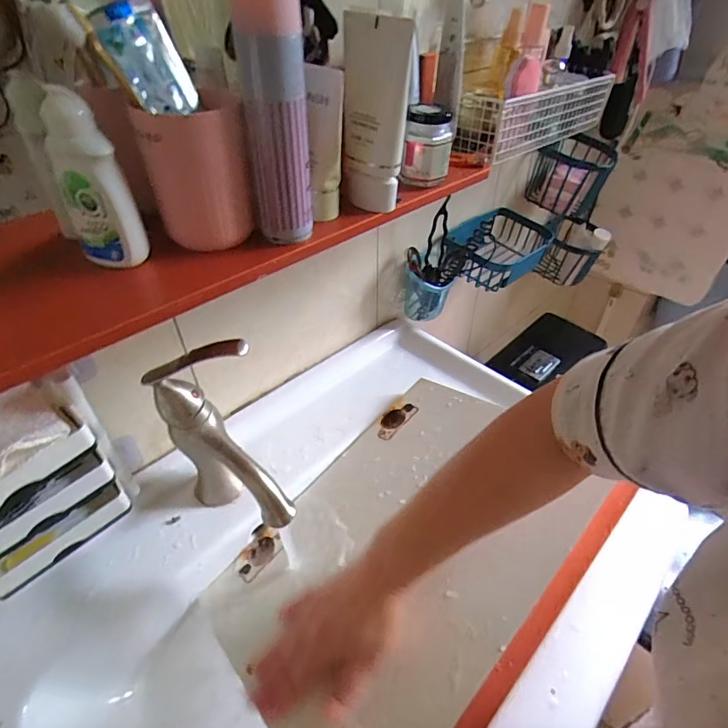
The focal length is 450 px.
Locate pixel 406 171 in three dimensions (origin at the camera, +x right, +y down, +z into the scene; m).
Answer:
(0.045, -0.200, 0.468)

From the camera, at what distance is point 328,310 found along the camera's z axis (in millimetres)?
620

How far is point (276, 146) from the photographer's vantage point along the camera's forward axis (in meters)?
0.330

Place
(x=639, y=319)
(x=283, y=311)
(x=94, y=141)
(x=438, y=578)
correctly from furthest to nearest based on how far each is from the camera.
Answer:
(x=639, y=319), (x=283, y=311), (x=438, y=578), (x=94, y=141)

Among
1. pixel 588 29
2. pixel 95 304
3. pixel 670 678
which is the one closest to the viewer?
pixel 670 678

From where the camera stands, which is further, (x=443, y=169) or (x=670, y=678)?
(x=443, y=169)

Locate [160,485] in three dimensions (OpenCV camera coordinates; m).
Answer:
(-0.236, 0.141, 0.521)

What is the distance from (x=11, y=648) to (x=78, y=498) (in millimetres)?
166

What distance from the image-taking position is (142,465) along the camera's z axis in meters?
0.514

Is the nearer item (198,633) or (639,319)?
(198,633)

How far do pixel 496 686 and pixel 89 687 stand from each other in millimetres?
365

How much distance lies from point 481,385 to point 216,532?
0.402 metres

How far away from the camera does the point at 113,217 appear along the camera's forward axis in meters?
0.318

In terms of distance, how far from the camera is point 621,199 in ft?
3.314

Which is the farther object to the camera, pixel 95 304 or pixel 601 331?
pixel 601 331

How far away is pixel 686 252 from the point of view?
3.315 feet

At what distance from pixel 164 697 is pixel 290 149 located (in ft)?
1.701

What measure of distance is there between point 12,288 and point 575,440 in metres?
0.428

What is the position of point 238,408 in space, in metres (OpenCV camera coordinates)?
(-0.165, 0.058, 0.591)

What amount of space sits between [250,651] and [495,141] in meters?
0.605

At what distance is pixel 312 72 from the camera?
33.9 cm

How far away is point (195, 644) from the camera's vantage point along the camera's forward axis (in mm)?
483

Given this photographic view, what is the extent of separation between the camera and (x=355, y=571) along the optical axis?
38.2cm
